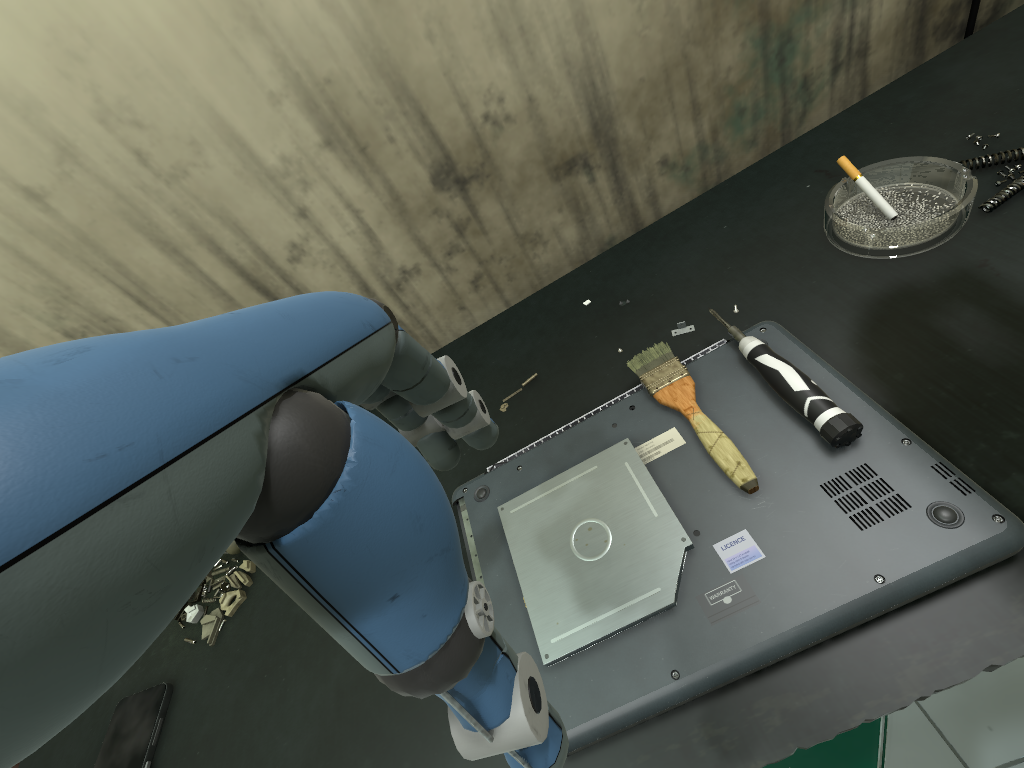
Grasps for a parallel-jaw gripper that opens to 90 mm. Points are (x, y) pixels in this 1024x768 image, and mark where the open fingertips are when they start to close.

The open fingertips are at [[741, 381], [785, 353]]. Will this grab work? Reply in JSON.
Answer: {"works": true}

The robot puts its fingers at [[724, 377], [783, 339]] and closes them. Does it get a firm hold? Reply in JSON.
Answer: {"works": true}

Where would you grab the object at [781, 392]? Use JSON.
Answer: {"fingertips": [[745, 383], [791, 358]]}

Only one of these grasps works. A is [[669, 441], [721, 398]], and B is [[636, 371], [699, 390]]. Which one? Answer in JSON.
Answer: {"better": "A", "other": "finger_hits_object"}

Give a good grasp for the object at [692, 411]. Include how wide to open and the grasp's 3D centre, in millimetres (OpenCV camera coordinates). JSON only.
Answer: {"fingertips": [[640, 407], [707, 378]], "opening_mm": 61, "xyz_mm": [141, 8, 404]}

